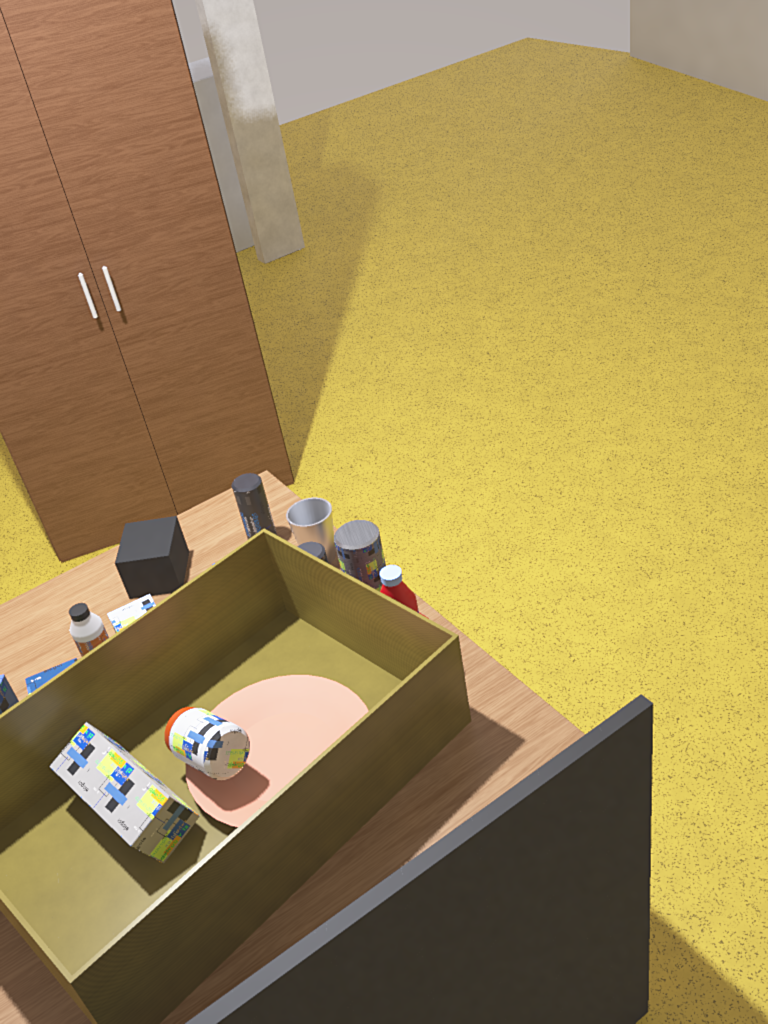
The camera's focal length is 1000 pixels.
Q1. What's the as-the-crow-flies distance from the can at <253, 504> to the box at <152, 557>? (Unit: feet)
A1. 0.6ft.

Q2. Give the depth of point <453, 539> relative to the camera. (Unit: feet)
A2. 8.9ft.

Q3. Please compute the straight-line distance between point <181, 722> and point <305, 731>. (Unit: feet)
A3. 0.6ft.

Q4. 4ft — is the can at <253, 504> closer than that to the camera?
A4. No.

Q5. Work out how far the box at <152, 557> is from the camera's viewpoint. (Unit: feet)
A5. 5.5ft.

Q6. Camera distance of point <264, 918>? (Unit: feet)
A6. 4.0ft.

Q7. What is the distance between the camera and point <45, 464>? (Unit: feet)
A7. 8.9ft.

